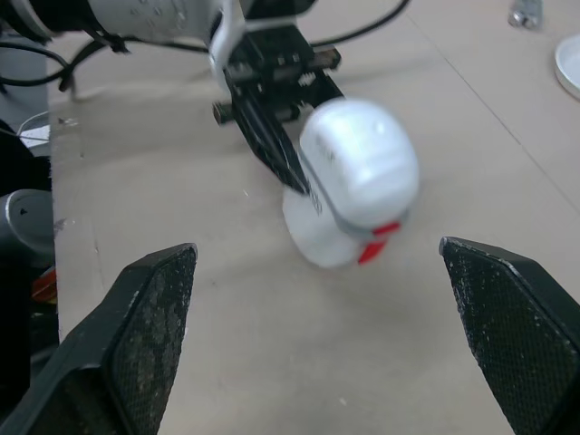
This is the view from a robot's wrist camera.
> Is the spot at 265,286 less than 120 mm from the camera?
Nope.
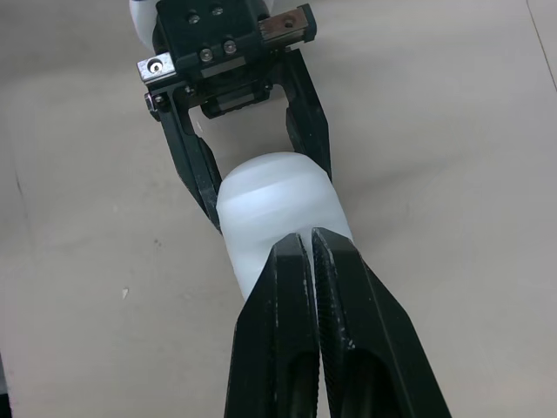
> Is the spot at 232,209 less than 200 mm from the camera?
Yep.
